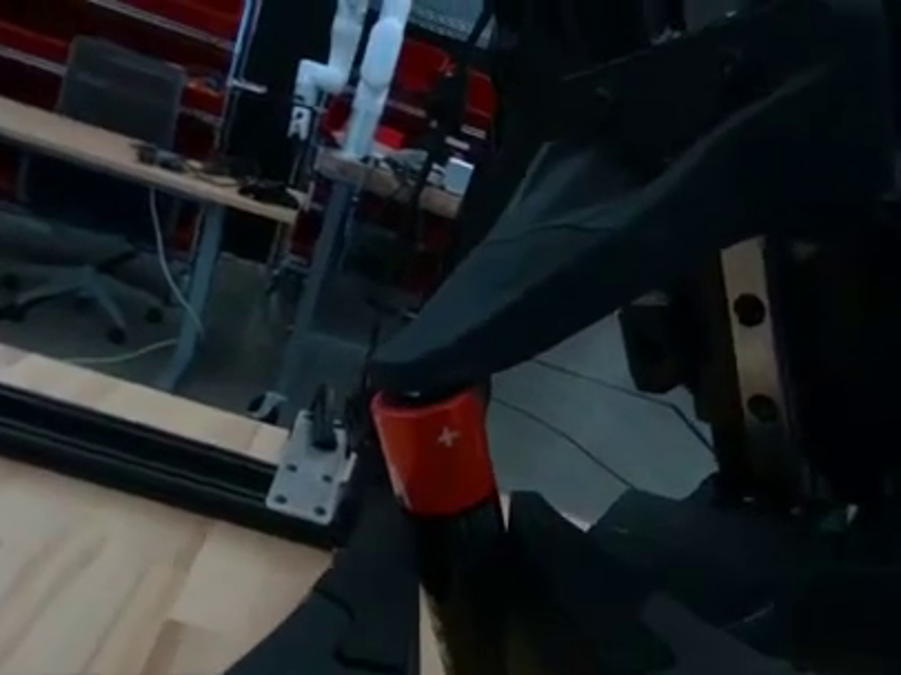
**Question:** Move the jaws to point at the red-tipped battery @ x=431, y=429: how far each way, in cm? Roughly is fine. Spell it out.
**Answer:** Left: zero centimetres / up: two centimetres

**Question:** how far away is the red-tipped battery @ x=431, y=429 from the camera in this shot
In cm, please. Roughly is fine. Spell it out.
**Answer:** Nine centimetres

